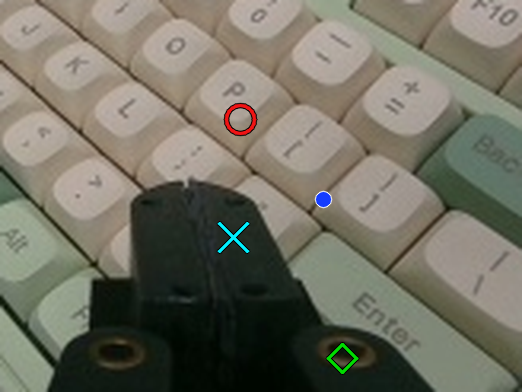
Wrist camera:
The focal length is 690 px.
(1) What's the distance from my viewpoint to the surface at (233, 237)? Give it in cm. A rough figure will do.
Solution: 8 centimetres
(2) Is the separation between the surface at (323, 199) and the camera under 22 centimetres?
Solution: yes
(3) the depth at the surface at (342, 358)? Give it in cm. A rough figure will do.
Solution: 7 centimetres
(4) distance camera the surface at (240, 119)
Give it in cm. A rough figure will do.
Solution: 15 centimetres
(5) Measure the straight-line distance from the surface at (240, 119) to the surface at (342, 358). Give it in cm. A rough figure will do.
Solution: 8 centimetres
